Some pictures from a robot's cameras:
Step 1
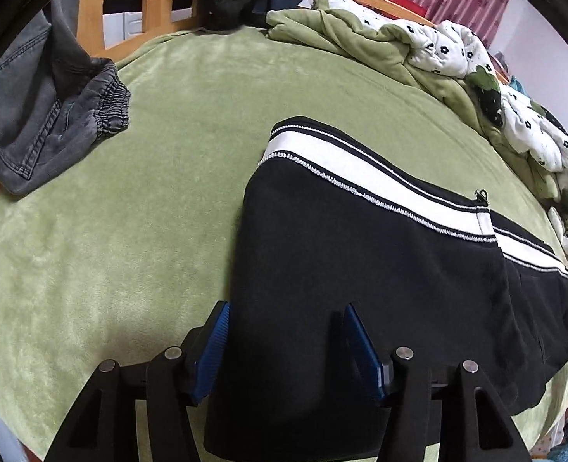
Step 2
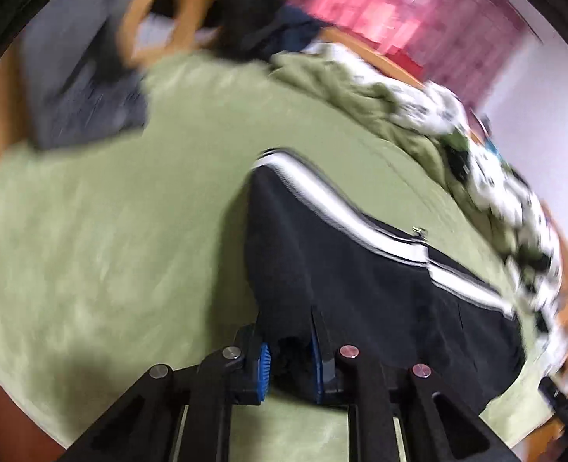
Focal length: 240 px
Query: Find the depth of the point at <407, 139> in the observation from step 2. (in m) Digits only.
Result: 0.679
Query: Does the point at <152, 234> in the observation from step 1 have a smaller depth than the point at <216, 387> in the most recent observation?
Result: No.
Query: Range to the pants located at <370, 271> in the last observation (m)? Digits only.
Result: 0.248
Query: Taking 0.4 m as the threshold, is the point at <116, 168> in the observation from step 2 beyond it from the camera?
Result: No.
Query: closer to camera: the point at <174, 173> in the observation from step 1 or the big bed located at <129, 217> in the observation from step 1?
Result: big bed located at <129, 217> in the observation from step 1
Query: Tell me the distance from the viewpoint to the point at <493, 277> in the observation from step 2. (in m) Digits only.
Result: 0.510
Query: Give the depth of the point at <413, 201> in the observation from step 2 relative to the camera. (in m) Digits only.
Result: 0.484
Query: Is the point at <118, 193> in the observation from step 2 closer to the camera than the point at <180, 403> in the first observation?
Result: No.
